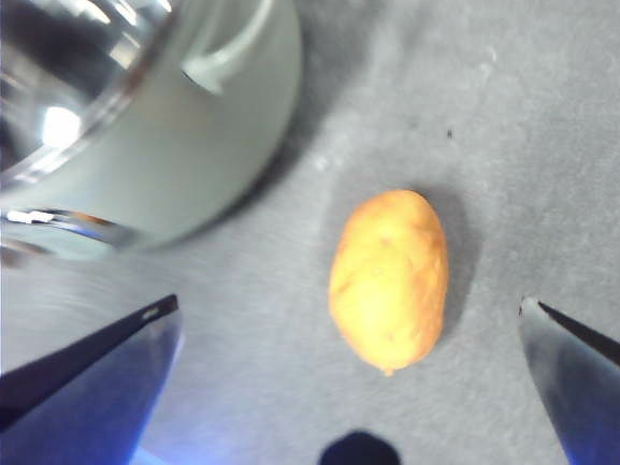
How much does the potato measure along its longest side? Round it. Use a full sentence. The maximum extent of the potato is roughly 9 cm.
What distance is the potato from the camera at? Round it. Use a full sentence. Seen from the camera, the potato lies at a depth of 24 cm.
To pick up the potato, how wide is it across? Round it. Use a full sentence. The width across the potato works out to 6 cm.
